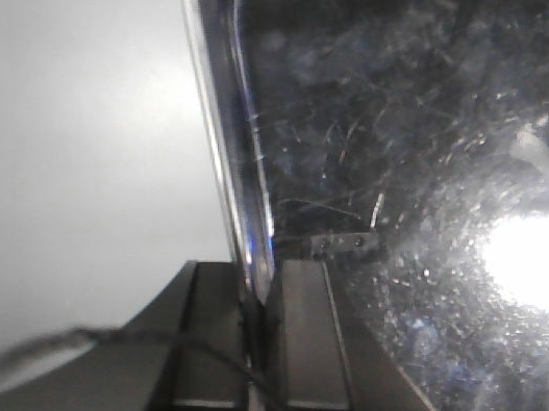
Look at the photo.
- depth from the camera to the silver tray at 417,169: 169 mm
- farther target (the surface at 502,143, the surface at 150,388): the surface at 502,143
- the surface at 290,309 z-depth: 99 mm
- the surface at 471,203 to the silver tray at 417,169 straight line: 21 mm
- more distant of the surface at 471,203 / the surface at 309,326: the surface at 471,203
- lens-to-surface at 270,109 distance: 156 mm
